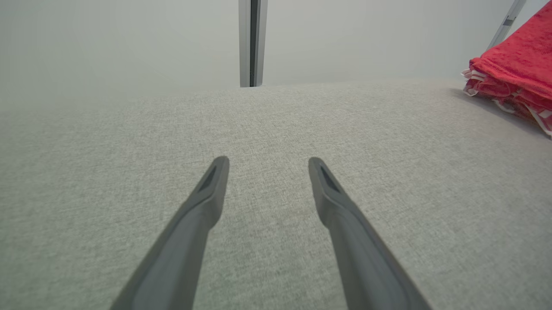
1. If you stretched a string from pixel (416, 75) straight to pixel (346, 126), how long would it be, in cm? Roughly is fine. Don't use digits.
eighty-one centimetres
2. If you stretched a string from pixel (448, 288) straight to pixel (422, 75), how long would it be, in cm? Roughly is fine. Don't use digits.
ninety-five centimetres
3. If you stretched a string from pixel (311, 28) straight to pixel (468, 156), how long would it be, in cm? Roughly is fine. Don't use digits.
fifty-three centimetres
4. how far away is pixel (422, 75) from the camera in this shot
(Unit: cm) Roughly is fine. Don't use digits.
eighty-three centimetres
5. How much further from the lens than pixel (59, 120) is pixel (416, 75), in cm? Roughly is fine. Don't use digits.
sixty-one centimetres
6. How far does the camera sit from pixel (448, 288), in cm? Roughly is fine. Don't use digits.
eleven centimetres
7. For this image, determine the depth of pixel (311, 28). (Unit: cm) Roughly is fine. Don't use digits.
fifty-nine centimetres
